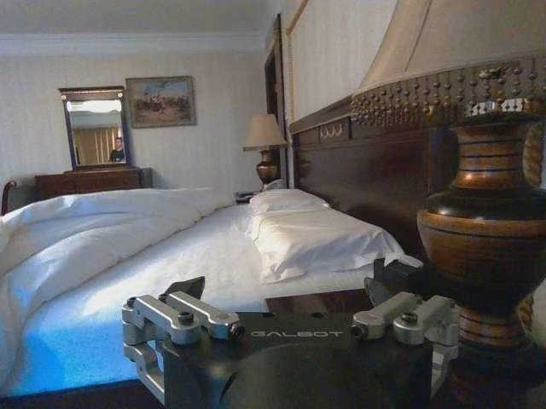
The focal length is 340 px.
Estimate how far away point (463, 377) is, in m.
0.501
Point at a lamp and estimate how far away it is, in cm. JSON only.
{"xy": [266, 138], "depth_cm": 298.9}
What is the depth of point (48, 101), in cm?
398.2
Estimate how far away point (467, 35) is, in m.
0.363
